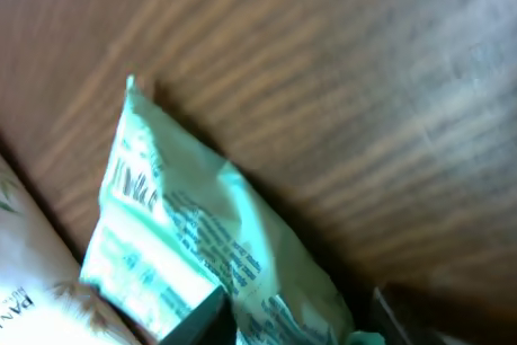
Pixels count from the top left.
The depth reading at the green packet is 100 mm.
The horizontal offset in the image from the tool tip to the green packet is 30 mm to the left.
